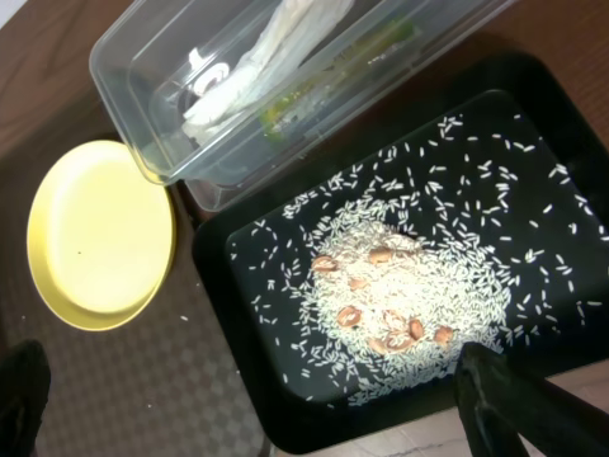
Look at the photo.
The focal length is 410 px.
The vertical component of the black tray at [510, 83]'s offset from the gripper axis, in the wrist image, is 4.5 cm up.
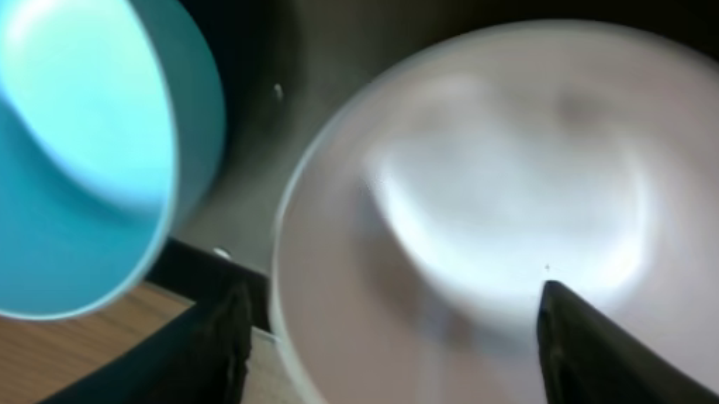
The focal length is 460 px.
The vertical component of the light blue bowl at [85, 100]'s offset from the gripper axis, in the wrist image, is 2.0 cm up.
